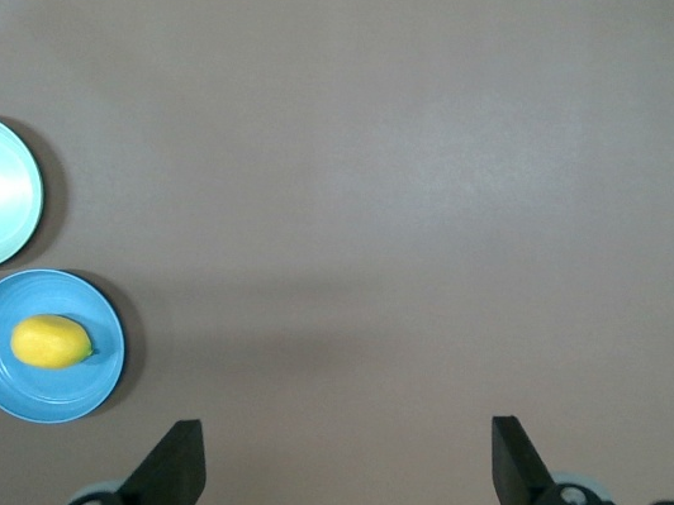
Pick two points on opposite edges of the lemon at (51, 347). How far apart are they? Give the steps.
Real size ≈ 6.3 cm
Edges: (51, 315), (51, 368)
Size in the image = 368 − 315 = 53 px
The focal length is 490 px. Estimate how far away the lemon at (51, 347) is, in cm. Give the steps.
Depth = focal length × real size ÷ size in the image = 490 × 6.3 ÷ 53 = 58.2 cm
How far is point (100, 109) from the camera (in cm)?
61.6
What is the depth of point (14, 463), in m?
0.649
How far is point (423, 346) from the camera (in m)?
0.628
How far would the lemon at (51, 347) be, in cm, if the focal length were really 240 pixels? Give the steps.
Depth = focal length × real size ÷ size in the image = 240 × 6.3 ÷ 53 = 28.5 cm
